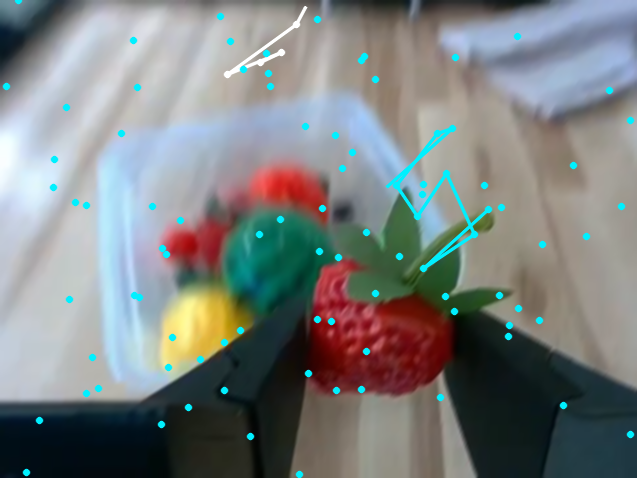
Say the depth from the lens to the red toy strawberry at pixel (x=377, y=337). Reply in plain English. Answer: 8.5 cm, roughly.
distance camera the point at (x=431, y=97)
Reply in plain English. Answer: Close to 40.4 cm.
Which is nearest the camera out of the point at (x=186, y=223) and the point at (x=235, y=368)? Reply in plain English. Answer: The point at (x=235, y=368), I think.
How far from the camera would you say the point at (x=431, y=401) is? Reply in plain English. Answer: That's 23.3 cm.
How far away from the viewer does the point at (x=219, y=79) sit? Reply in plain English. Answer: Roughly 43.3 cm.
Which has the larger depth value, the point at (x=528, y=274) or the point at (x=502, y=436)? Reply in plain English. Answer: The point at (x=528, y=274), I'd say.
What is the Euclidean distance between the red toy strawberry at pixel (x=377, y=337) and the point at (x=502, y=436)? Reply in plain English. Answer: Around 2.8 cm, point to point.
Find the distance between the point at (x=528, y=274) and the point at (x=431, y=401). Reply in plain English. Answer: About 11.4 cm apart.
